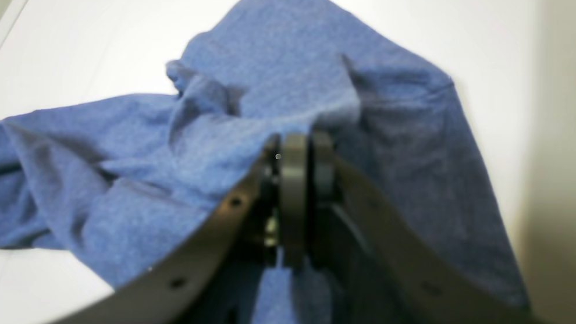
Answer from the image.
### Is the table at (x=74, y=34) more distant from the camera than 0.73m?
no

### If I'm looking through this camera, how far away is the surface at (x=194, y=245)?
0.071m

### Please tell me the depth of the surface at (x=406, y=322) as seen from the camera.
0.053m

### How much distance separates the camera from the surface at (x=348, y=34)?
0.226m

